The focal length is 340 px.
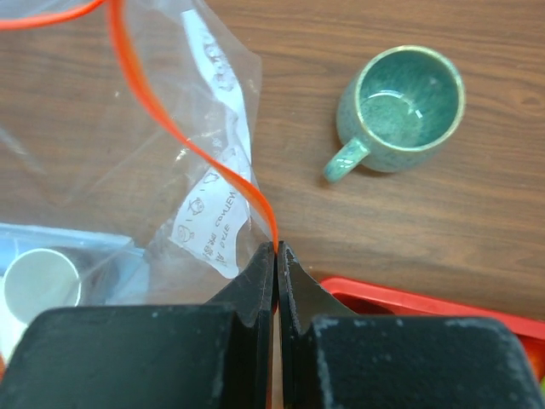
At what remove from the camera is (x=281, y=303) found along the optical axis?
3.15 inches

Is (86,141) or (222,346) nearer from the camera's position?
(222,346)

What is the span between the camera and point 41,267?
11.14 inches

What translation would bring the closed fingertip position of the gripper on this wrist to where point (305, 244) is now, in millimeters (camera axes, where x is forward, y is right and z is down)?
(210, 29, 20)

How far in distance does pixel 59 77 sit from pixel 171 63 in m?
0.132

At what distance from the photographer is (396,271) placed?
0.355 metres

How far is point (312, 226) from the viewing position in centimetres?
36.0

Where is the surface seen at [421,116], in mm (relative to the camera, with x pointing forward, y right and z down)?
(350, 150, -98)

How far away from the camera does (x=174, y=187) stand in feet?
1.207

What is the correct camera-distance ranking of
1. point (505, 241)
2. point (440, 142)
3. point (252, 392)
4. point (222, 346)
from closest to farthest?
point (222, 346) < point (252, 392) < point (440, 142) < point (505, 241)

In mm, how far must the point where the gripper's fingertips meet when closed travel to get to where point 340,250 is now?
220

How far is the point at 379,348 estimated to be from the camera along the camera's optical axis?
3.1 cm

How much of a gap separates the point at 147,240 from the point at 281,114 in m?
0.201

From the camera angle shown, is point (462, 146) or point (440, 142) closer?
point (440, 142)

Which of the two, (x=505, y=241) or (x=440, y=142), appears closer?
(x=440, y=142)

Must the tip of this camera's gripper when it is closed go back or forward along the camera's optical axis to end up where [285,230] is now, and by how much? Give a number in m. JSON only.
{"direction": "forward", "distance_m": 0.211}

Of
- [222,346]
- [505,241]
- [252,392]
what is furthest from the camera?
[505,241]

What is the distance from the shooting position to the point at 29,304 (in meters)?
0.284

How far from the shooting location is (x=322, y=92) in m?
0.368

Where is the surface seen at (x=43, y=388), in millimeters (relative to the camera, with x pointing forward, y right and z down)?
(29, -21, 16)

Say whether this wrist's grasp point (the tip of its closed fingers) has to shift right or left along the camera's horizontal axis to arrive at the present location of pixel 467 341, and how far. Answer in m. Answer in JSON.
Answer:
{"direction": "right", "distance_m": 0.019}

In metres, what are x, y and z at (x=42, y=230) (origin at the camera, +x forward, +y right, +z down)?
(0.369, -0.264, 0.023)

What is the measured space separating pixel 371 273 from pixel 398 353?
1.117 feet

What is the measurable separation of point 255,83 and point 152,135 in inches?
5.07

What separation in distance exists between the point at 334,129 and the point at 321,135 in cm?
1.5

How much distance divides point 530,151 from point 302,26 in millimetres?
282

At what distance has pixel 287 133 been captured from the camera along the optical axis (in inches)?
14.43
